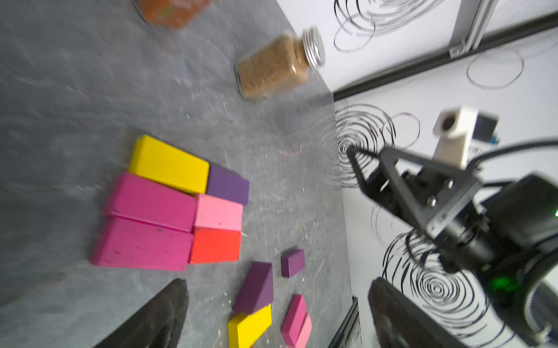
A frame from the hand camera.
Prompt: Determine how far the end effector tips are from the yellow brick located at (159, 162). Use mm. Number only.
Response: 126

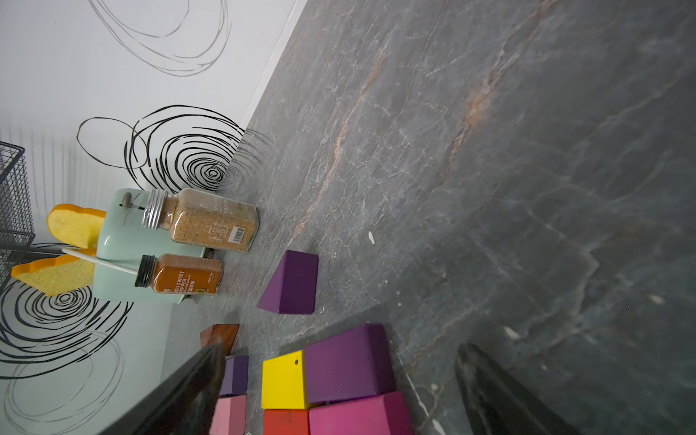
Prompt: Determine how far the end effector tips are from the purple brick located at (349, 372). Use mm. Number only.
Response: 38

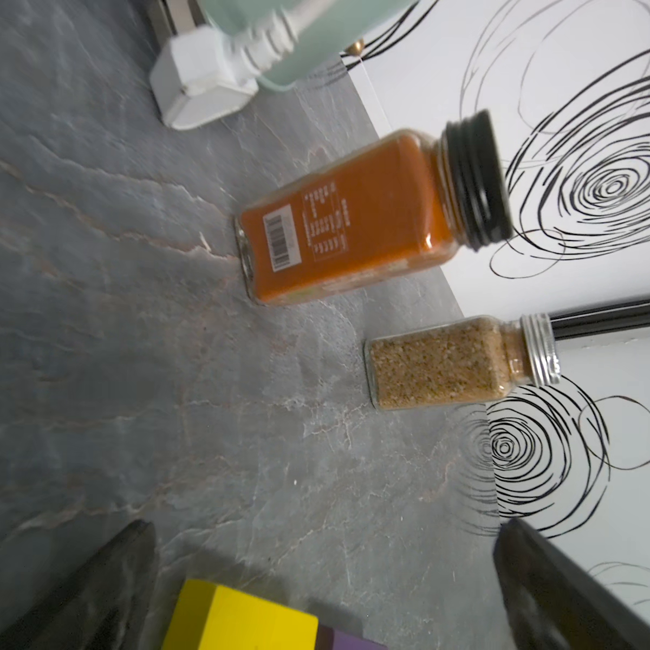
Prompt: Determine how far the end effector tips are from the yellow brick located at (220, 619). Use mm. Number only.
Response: 42

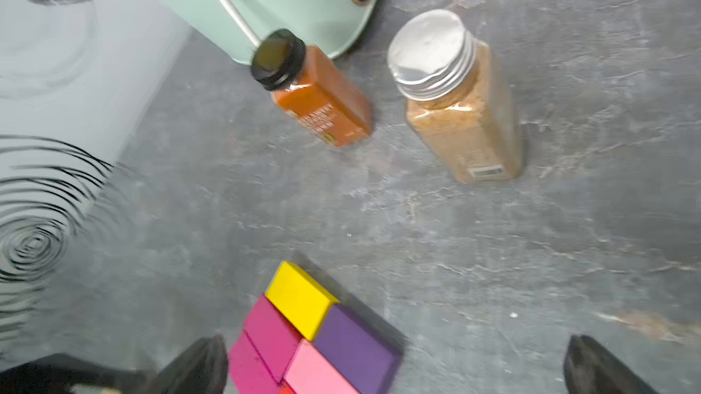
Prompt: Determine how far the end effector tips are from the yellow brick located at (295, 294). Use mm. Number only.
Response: 206

